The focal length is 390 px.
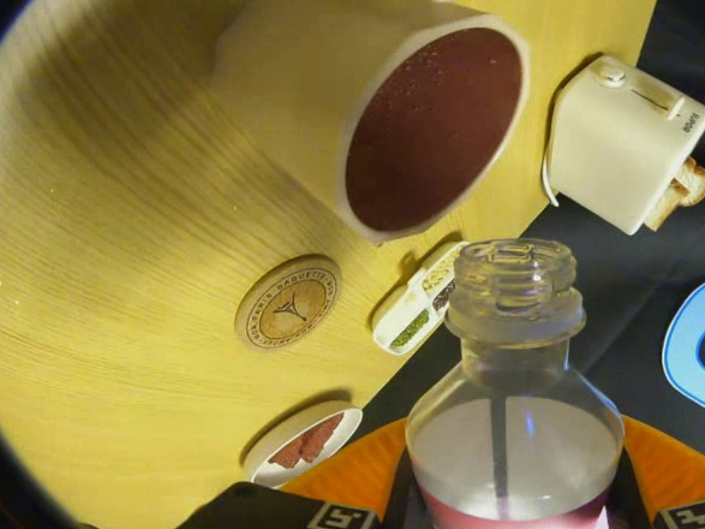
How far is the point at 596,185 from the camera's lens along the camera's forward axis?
0.388m

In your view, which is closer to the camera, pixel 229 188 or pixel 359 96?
pixel 359 96

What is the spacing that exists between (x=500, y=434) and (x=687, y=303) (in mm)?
680

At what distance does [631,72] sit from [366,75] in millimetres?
412

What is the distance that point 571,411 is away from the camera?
82 mm

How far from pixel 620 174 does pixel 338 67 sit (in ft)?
1.286

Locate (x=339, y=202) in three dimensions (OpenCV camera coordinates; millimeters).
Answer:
(-3, -16, 89)

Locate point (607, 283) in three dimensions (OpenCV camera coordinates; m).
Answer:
(0.432, 0.041, 0.574)

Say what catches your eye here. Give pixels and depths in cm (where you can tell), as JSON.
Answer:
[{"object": "staged booth breakfast table", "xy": [103, 164]}, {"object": "white cup", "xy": [380, 122]}, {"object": "toaster", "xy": [626, 146], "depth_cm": 29.9}, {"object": "round coaster", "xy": [287, 302], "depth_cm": 27.4}]

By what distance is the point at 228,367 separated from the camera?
0.279 metres

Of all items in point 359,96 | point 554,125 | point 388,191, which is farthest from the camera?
point 554,125

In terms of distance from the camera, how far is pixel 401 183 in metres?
0.125

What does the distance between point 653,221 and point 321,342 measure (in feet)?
1.377

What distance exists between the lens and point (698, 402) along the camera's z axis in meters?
0.442

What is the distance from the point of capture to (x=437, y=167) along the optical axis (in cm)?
12.5

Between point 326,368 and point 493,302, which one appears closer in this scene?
point 493,302

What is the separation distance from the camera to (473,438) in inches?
3.44

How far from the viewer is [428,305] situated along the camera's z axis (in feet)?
1.370
